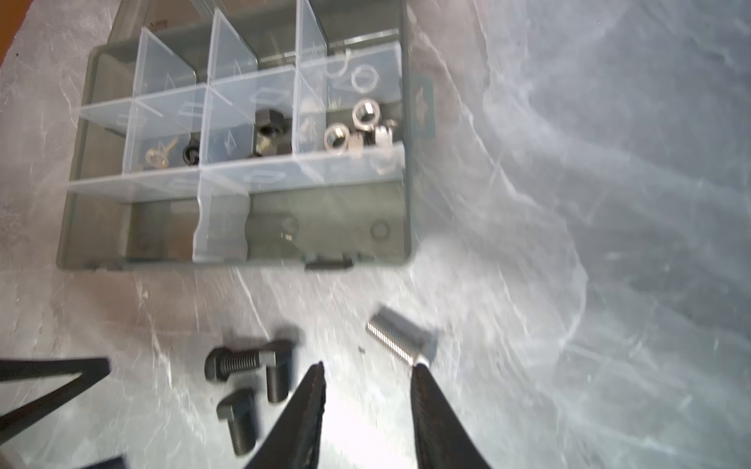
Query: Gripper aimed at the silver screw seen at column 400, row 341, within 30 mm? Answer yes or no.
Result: no
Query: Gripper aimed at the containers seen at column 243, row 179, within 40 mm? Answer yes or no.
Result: no
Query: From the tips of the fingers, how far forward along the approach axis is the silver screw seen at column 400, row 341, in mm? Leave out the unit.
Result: 68
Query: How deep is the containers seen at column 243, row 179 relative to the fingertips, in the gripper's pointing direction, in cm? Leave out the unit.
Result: 13.8
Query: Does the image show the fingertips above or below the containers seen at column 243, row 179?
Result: below
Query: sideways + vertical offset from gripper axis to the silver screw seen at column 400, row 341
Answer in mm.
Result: right by 25, down by 62
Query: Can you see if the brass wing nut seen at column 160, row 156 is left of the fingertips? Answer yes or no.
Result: yes
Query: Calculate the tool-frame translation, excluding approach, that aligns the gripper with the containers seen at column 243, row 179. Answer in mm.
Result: left by 93, up by 27
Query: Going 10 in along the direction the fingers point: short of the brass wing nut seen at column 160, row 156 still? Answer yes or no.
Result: no
